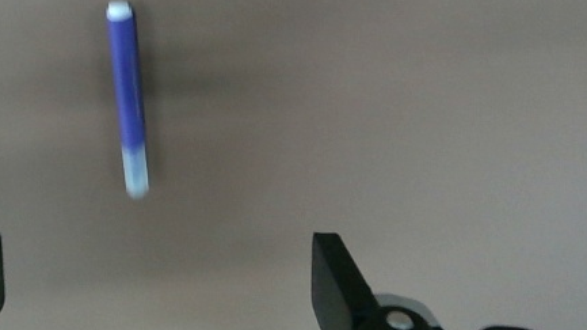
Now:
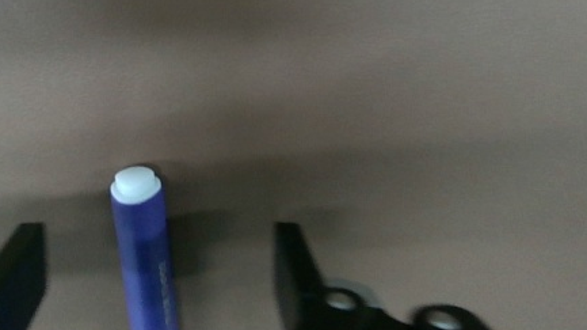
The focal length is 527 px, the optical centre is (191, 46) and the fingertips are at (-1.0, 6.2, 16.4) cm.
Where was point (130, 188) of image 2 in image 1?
[117, 13]
